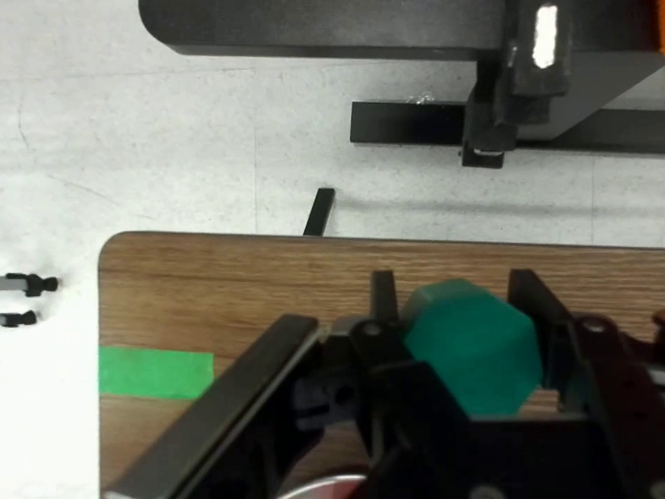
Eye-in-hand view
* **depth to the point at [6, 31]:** 1.05 metres
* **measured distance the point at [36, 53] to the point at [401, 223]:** 0.79 metres
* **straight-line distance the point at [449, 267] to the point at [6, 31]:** 1.16 metres
